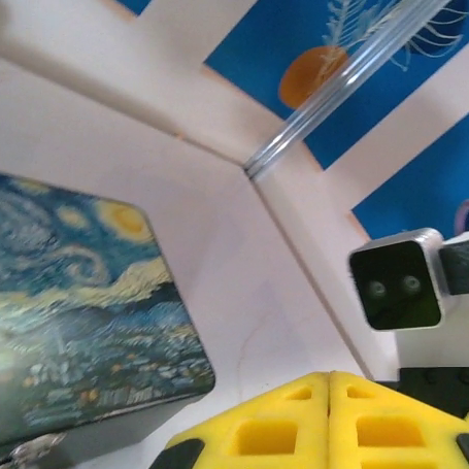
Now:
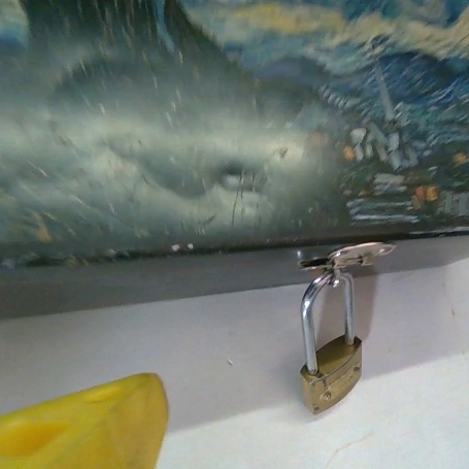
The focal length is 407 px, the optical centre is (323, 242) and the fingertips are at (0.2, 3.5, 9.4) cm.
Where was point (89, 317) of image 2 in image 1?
out of view
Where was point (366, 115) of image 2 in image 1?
[43, 355]
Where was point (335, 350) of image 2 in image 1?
out of view
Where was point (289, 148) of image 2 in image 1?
out of view
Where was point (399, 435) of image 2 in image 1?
out of view
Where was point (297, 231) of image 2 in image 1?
out of view
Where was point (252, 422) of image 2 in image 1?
out of view
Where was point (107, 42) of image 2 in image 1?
out of view
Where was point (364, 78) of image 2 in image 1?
[43, 331]
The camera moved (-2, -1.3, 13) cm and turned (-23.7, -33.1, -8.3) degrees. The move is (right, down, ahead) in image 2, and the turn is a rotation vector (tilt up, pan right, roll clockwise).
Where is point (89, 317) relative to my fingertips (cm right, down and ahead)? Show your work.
Match in image 1: out of view, so can't triangulate
Estimated depth ≈ 15.3 cm
Right of the camera = (x − centre x) × depth ÷ focal length = (89 − 323) × 15.3 ÷ 407 = -8.8 cm
Down from the camera = (y − centre y) × depth ÷ focal length = (317 − 242) × 15.3 ÷ 407 = 2.8 cm
Offset = (right, down, depth) − fingertips = (-8.8, 2.8, 15.3) − (0.2, 3.5, 9.4) = (-9.0, -0.7, 5.9) cm
Between the fingers? no
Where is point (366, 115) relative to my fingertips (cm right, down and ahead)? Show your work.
Match in image 1: (43, 355)
Lens distortion: too large to triangulate
Estimated depth ≈ 13.1 cm
Right of the camera = (x − centre x) × depth ÷ focal length = (366 − 323) × 13.1 ÷ 407 = 1.4 cm
Down from the camera = (y − centre y) × depth ÷ focal length = (115 − 242) × 13.1 ÷ 407 = -4.1 cm
Offset = (right, down, depth) − fingertips = (1.4, -4.1, 13.1) − (0.2, 3.5, 9.4) = (1.2, -7.6, 3.7) cm
Between the fingers? no
